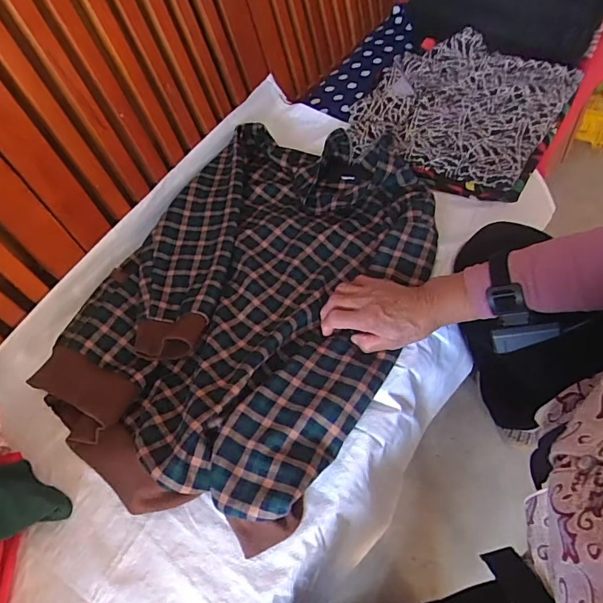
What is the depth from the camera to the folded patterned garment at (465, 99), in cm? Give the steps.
Edge pixels: (385, 71), (551, 134)
Real size across the line of sight: about 31.2 cm
Apparent size = sqrt((551 - 385)^2 + (134 - 71)^2) = 178 px
Focal length: about 450 px
Distance from the camera = focal length * real size / apparent size = 450 * 31.2 / 178 = 78.9 cm
